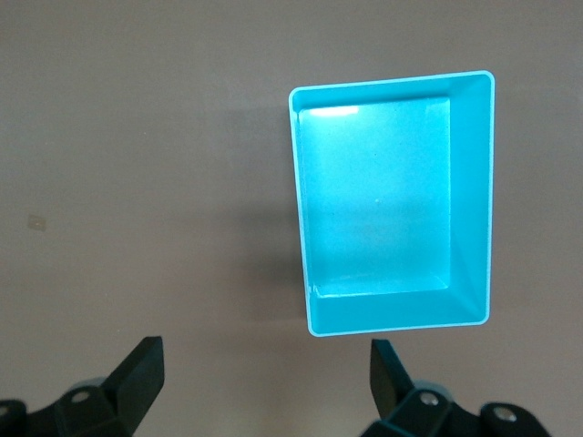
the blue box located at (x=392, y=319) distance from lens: 48.5 cm
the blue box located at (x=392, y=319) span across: 26.1 cm
